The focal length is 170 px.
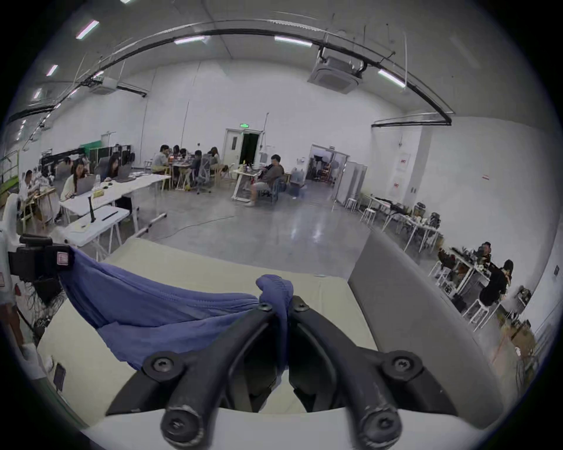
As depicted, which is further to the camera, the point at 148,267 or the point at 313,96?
the point at 313,96

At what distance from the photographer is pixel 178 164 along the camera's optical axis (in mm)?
3787

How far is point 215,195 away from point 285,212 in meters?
1.92

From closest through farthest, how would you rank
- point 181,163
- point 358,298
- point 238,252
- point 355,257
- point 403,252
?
point 403,252 < point 358,298 < point 238,252 < point 355,257 < point 181,163

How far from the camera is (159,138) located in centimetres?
544.2

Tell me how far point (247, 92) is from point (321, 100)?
2893mm

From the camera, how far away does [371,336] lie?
0.78 meters

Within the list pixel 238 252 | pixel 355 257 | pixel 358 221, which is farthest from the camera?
pixel 358 221

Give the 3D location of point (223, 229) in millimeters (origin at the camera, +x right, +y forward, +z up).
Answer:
(-957, 2651, -64)

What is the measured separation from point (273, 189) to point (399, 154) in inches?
252.04

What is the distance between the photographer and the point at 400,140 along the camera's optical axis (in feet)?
19.11

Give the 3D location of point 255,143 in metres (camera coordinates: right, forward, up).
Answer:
(-1.010, 5.954, 3.211)

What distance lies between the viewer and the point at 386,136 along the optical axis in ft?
19.05

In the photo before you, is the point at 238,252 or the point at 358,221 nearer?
the point at 238,252

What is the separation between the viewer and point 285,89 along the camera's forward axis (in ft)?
16.54

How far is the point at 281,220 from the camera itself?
11.601ft

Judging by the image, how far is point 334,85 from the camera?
2.68 meters

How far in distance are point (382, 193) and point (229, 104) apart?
7652 mm

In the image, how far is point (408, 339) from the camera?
0.52m

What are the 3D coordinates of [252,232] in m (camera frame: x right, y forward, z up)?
(-0.488, 2.763, -0.119)

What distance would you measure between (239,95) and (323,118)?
3.41 metres

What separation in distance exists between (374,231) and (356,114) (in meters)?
6.83

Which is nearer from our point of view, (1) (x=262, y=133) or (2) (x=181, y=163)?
(2) (x=181, y=163)
